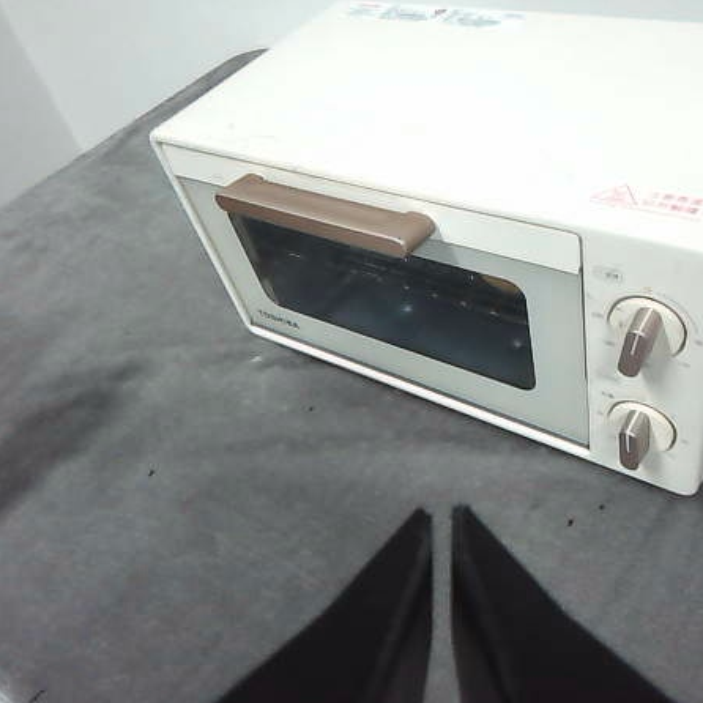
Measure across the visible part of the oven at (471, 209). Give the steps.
True size ≈ 26.5 cm
Edges: (403, 390), (544, 15)
Size in pixels = √((544 - 403)² + (390 - 15)²) = 401 px
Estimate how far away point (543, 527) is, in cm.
44.0
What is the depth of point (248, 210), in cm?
40.8
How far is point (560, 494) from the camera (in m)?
0.45
